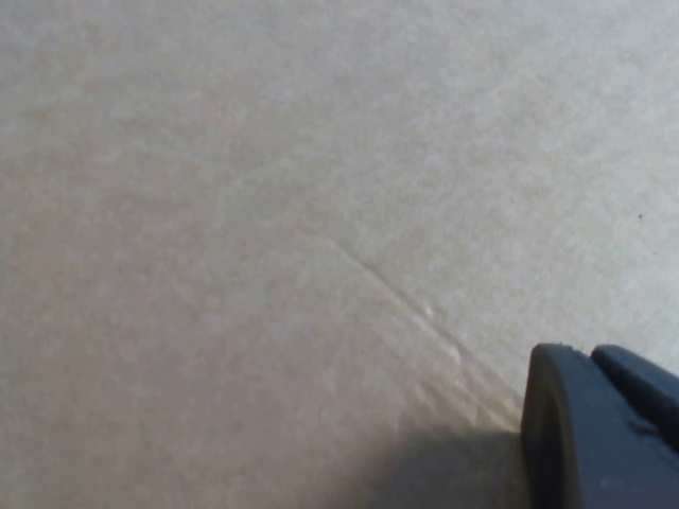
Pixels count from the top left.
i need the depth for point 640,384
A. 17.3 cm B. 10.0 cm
B
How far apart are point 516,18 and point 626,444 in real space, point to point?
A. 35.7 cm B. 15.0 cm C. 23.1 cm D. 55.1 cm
B
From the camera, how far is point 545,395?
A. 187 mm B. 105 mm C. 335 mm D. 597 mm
B
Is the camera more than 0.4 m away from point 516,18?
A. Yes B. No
B
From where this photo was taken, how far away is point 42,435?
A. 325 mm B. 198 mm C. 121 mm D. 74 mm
C
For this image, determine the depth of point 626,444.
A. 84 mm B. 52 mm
A
